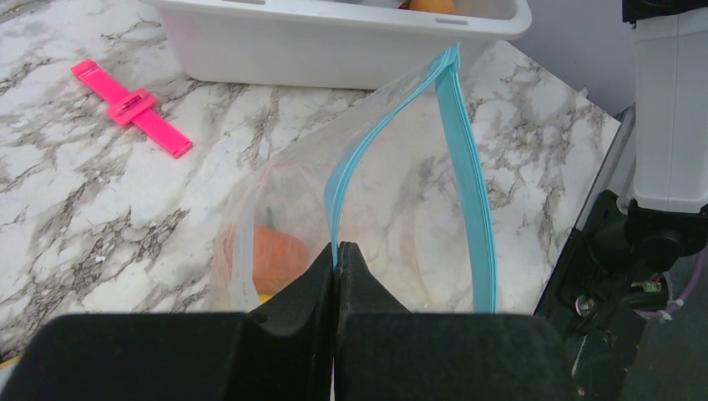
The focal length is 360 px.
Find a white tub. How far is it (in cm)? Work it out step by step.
Position in the image: (281, 42)
Opposite edges: (171, 44), (489, 44)
Apparent size = 489 - 171 = 318 px
Actual size ~ 35.7 cm
Depth = focal length * actual size / apparent size = 360 * 35.7 / 318 = 40.4 cm
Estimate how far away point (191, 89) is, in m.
0.441
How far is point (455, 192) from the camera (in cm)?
46.7
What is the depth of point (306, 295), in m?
0.090
